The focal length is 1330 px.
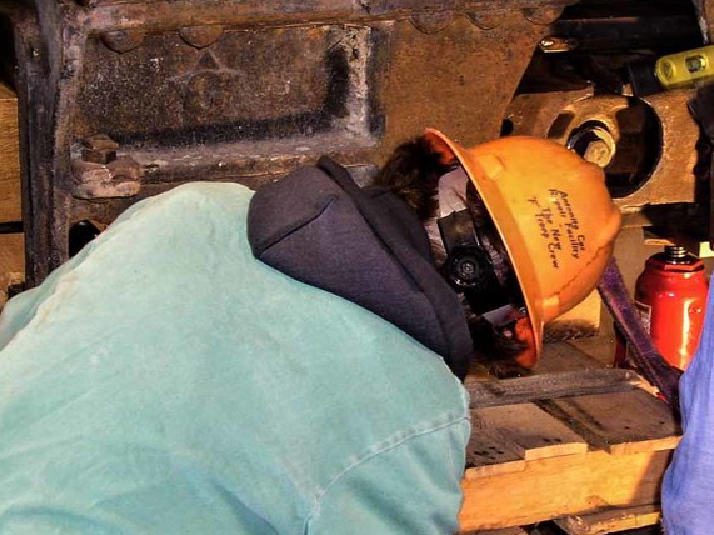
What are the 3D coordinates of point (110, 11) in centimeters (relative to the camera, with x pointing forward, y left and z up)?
(261, 47, 49)

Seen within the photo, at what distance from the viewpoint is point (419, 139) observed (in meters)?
2.31

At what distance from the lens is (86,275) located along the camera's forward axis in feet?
6.02

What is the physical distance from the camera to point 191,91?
282 centimetres

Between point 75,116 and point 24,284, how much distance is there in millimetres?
573

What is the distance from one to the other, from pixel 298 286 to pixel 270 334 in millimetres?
81

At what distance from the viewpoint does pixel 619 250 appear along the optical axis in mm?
4274

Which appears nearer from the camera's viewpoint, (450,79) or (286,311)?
(286,311)

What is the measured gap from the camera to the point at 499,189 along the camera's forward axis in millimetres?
2209

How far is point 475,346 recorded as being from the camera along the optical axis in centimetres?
221

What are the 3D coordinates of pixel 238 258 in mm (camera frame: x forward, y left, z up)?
(1834, 162, 13)

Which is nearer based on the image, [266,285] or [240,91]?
[266,285]

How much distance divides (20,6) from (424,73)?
2.83 ft

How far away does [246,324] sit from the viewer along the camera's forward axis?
5.80 ft

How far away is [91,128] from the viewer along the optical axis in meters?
2.75

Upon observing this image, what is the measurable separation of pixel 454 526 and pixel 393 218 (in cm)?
46

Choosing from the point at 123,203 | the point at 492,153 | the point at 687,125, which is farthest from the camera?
the point at 687,125

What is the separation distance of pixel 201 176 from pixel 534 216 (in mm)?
888

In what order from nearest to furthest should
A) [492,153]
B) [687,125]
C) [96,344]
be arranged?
[96,344], [492,153], [687,125]

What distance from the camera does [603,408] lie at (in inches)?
120

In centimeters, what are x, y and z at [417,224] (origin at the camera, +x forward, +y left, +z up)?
(197, -9, 6)

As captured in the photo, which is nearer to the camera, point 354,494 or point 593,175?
point 354,494

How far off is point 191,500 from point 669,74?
1.86 m
